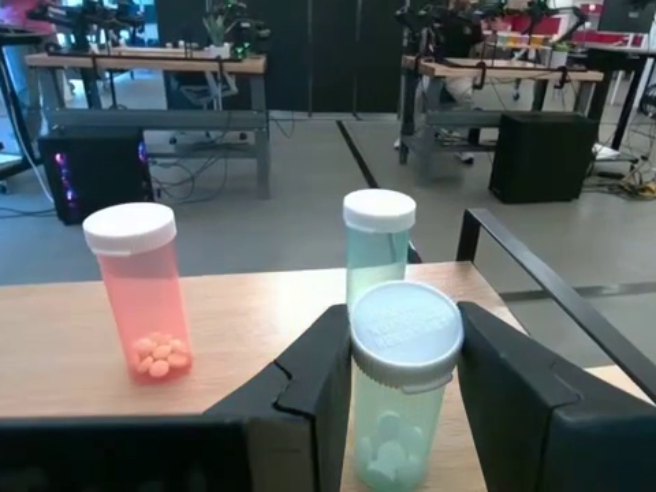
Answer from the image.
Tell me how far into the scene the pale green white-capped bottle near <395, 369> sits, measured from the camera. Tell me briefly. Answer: The camera is 0.09 m from the pale green white-capped bottle near <395, 369>.
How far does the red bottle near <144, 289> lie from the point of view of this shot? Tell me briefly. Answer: Looks like 0.15 m.
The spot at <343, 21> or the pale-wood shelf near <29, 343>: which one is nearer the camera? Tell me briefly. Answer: The pale-wood shelf near <29, 343> is nearer the lens.
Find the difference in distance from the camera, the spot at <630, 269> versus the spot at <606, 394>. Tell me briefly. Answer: The spot at <630, 269> is 2.15 m farther back.
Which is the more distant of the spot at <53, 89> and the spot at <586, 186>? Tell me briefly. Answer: The spot at <586, 186> is further away.
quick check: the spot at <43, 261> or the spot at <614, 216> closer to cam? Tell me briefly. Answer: The spot at <43, 261> is nearer the lens.
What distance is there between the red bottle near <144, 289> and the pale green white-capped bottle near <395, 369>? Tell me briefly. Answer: My estimate is 0.09 m.
